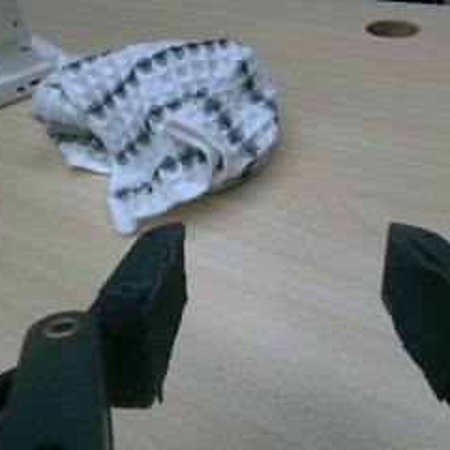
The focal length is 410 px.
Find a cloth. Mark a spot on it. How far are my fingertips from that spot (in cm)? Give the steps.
Where the fingertips would meet: at (281, 248), depth ≈ 11.2 cm
Cloth: at (156, 109), depth ≈ 22.1 cm
Forward = object depth - fingertip depth = 22.1 - 11.2 = 10.9 cm
Right of the fingertips ≈ -5.9 cm
Down from the fingertips ≈ -6.9 cm
Total distance = √(forward² + right² + down²) = √(10.9² + (-5.9)² + (-6.9)²) = 14.2 cm
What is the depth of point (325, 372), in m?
0.15
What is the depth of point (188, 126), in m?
0.20
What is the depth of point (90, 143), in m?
0.26
